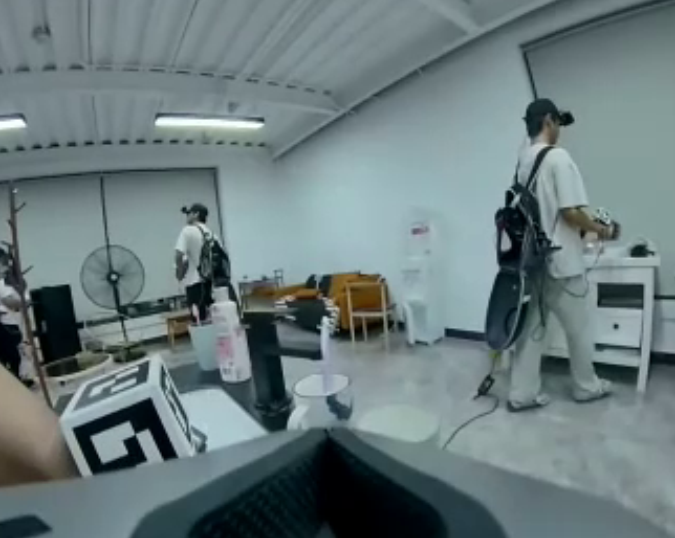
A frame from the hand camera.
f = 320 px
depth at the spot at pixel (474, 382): 6.7 ft
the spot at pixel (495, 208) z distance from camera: 8.6 ft
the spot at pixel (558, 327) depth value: 6.0 ft
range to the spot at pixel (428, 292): 9.7 ft
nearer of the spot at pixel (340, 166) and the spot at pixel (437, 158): the spot at pixel (437, 158)
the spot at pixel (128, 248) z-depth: 13.5 ft
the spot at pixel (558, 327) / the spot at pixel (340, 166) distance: 10.3 ft
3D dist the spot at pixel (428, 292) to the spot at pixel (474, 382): 3.5 ft
